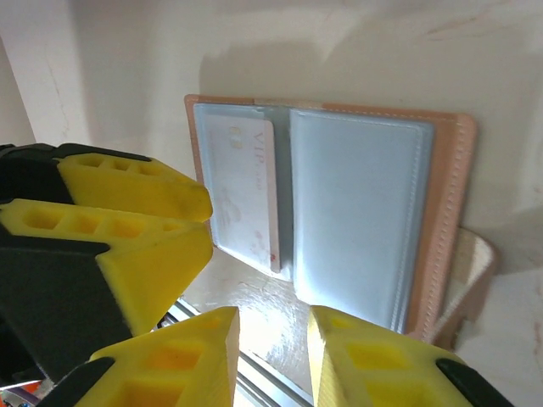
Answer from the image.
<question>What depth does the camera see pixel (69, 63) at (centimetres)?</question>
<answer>33.9 centimetres</answer>
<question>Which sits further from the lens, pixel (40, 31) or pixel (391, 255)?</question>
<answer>pixel (40, 31)</answer>
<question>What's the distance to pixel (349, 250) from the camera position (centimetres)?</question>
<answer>14.7 centimetres</answer>
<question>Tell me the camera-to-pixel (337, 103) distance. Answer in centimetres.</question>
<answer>13.9 centimetres</answer>
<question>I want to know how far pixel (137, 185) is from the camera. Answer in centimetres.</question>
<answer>14.1 centimetres</answer>
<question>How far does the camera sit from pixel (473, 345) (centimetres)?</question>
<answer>13.0 centimetres</answer>
